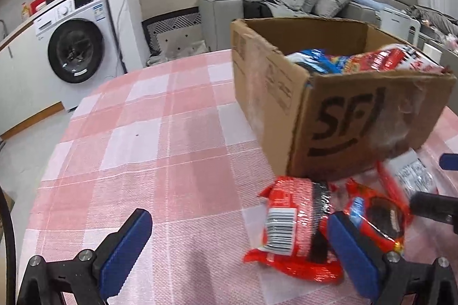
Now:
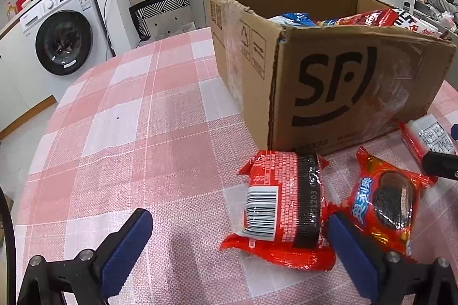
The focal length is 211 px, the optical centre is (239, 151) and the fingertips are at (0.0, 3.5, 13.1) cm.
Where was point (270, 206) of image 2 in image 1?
[288, 225]
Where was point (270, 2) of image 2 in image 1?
[290, 36]
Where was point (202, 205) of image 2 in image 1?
[222, 223]
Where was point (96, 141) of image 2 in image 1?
[115, 156]
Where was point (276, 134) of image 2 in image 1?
[294, 162]
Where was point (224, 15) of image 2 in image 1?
[248, 48]
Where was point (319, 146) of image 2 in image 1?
[328, 172]
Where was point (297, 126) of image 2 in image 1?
[312, 156]
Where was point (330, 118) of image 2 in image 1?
[341, 149]
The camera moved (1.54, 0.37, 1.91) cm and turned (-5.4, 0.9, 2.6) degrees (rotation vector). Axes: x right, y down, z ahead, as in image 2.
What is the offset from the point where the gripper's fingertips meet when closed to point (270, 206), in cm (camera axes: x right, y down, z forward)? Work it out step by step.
Match in image 1: (288, 225)
Lens distortion: too large to triangulate
Depth by eye ~ 11.6 cm
Right of the camera ~ 1.8 cm
Down from the camera ~ 3.2 cm
From the fingertips = (right, down, depth) - fingertips = (1.8, 3.2, 11.6) - (0.0, 3.5, 13.1) = (1.8, -0.3, -1.5) cm
Would closing now pinch that exact spot? yes
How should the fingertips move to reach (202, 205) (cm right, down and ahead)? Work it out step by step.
Match in image 1: (222, 223)
Lens distortion: small
Corrected for the turn = (222, 223) rotated by (5.4, -0.9, -2.6) degrees = (222, 202)
Shift in x = 222 - 202 = 20 px
Pixels from centre = 222 - 239 = -17 px
Depth = (focal length * move right - pixels from centre * move ahead) / shift = (211 * 1.54 - (-17) * 1.91) / 20 = (324.94 - (-32.47)) / 20 = 357.41 / 20 = 17.9 cm
Right of the camera ~ -3.3 cm
Down from the camera ~ 4.8 cm
From the fingertips = (right, down, depth) - fingertips = (-3.3, 4.8, 17.9) - (0.0, 3.5, 13.1) = (-3.3, 1.3, 4.8) cm
Would closing now pinch that exact spot? no
